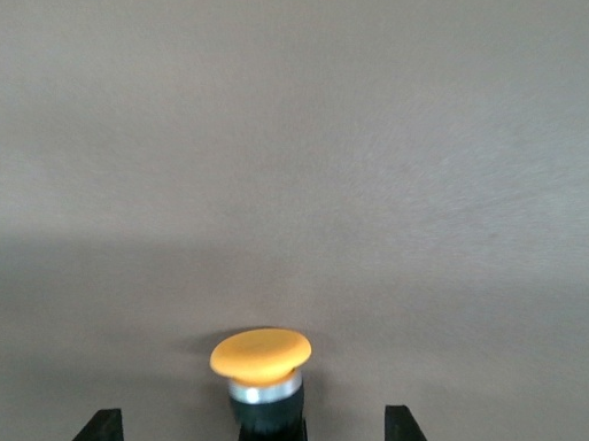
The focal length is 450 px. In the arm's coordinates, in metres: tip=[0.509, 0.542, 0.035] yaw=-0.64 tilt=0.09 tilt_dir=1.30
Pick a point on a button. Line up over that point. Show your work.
Button: pixel (263, 407)
Going straight down, the gripper lands at: (255, 413)
Offset right in the image ≈ 0.003 m
Offset up in the image ≈ 0.002 m
Image right, in the arm's axes = (cos(yaw), sin(yaw)) = (cos(-0.64), sin(-0.64)) = (0.802, -0.597)
Image up, in the arm's axes = (-sin(yaw), cos(yaw)) = (0.597, 0.802)
Move = offset right × image right + offset up × image up = 0.003 × (0.802, -0.597) + 0.002 × (0.597, 0.802) = (0.004, 0.000) m
Goal = tip + move = (0.509, 0.542) + (0.004, 0.000) = (0.513, 0.542) m
Length of the move = √(0.004² + 0.000²) = 0.004 m
Lined up before moving (within 0.02 m)? 0.004 < 0.02, so yes
